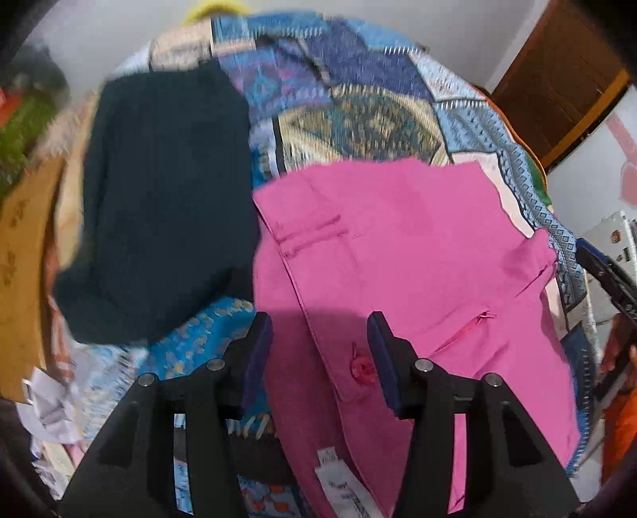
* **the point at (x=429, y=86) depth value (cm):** 33.8
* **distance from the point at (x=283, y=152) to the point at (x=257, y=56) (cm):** 30.4
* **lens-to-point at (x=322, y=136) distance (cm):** 22.2
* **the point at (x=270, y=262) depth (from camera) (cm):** 15.6
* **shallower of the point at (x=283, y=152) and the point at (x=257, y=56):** point at (x=283, y=152)
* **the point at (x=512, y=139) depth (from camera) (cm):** 30.7
